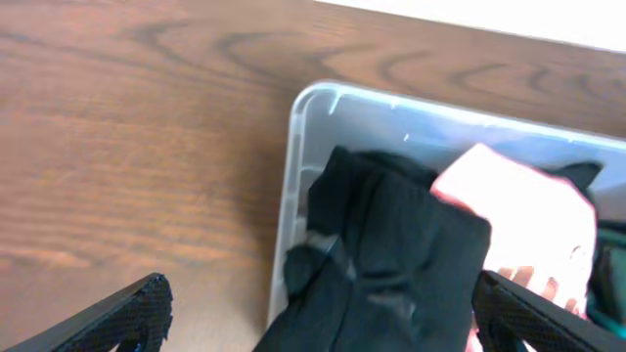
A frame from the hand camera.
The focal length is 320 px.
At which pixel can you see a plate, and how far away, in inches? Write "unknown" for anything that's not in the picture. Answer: unknown
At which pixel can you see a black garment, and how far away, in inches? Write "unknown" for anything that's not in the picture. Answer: (318, 314), 6.6 inches
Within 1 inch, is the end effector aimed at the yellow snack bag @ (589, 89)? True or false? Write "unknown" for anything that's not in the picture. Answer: unknown
